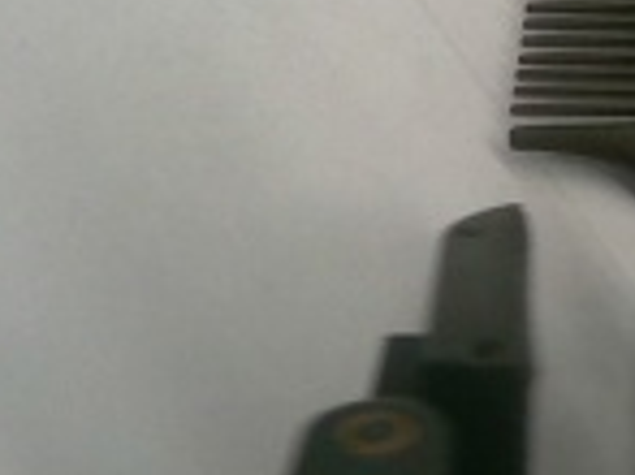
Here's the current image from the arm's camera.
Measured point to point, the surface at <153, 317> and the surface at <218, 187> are 0.022m apart.
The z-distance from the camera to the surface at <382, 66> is 0.145m.
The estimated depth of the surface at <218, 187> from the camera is 0.149m.
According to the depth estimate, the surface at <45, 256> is 0.156m from the camera.
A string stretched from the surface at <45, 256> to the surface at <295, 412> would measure 0.047m.
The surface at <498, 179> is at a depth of 0.136m.
